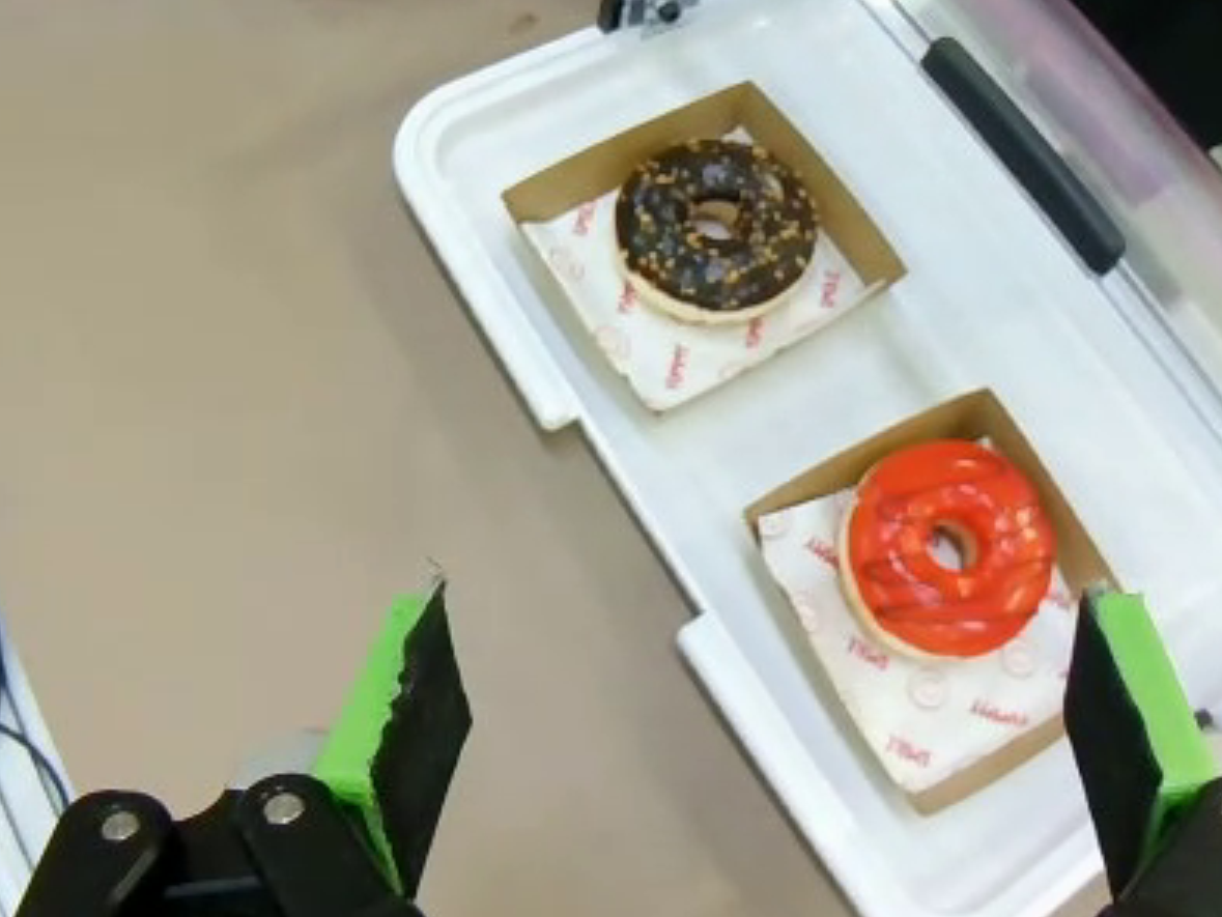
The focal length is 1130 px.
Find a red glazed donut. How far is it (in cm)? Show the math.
Position in the image: (937, 492)
Edge pixels: (946, 442), (946, 654)
Size in pixels = 654 − 442 = 212 px
True size ≈ 8.9 cm
Distance = focal length × true size / size in pixels = 1130 × 8.9 / 212 = 47.4 cm
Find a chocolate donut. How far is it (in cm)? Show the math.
Position in the image: (716, 219)
Edge pixels: (617, 231), (816, 231)
Size in pixels = 816 − 617 = 199 px
True size ≈ 9.0 cm
Distance = focal length × true size / size in pixels = 1130 × 9.0 / 199 = 51.1 cm
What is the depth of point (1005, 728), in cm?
44.1
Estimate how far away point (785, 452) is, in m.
0.492
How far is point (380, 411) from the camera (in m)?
0.475
